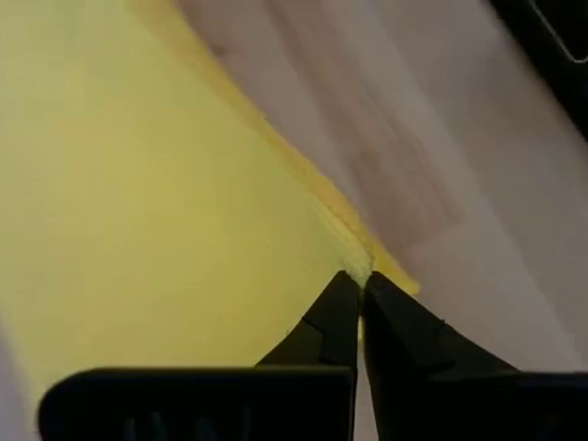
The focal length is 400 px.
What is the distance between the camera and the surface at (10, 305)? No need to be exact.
Roughly 19 centimeters from the viewpoint.
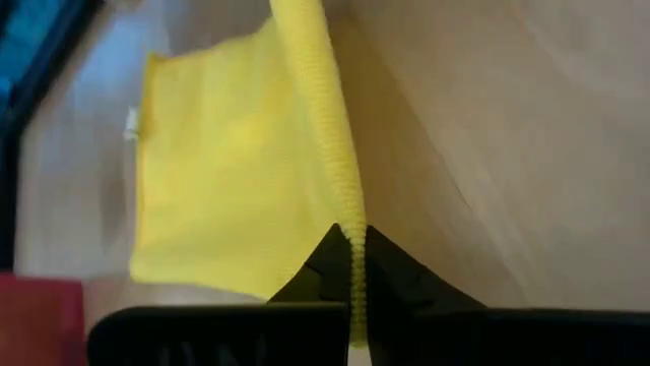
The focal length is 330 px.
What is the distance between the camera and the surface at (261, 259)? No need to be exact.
Roughly 16 centimeters from the viewpoint.
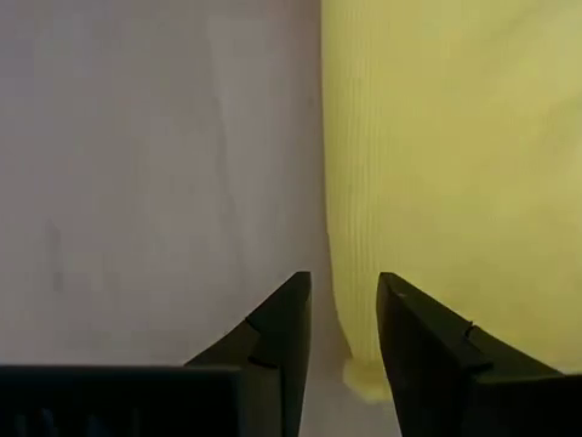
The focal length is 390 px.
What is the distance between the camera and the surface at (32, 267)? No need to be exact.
Roughly 15 centimeters from the viewpoint.
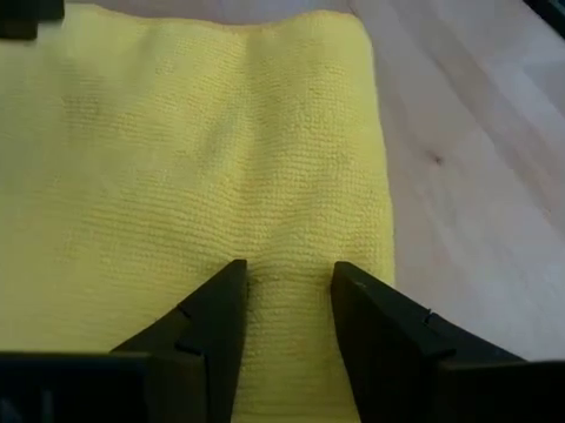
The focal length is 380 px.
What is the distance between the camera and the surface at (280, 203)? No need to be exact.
Roughly 12 centimeters from the viewpoint.
